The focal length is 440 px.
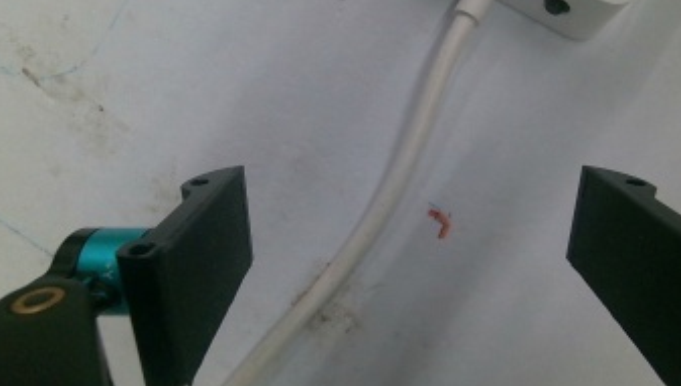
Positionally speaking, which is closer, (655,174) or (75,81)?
(655,174)

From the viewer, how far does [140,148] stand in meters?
0.18

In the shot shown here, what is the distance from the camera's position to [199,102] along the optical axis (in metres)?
0.17

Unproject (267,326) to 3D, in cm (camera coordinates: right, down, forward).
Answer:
(-2.7, 5.0, 16.8)

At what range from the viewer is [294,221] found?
0.17 meters

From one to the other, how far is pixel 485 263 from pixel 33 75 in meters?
0.19

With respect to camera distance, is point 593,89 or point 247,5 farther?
point 247,5

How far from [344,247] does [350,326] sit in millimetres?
29

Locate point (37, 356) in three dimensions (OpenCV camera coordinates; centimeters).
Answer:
(-3.7, 2.0, 5.6)

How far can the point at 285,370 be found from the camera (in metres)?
0.17

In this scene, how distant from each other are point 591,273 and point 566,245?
0.190 feet

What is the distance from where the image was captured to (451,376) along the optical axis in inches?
6.18

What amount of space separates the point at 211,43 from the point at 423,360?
14.5 centimetres

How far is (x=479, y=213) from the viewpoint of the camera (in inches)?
6.17

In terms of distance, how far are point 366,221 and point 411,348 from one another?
0.05m

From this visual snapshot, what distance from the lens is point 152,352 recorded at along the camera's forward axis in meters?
0.08

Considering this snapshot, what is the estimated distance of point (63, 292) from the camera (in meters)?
0.07

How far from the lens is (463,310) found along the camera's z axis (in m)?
0.16

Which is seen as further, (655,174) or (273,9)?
(273,9)

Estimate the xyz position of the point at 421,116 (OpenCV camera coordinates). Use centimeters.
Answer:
(2.9, -2.8, 15.7)
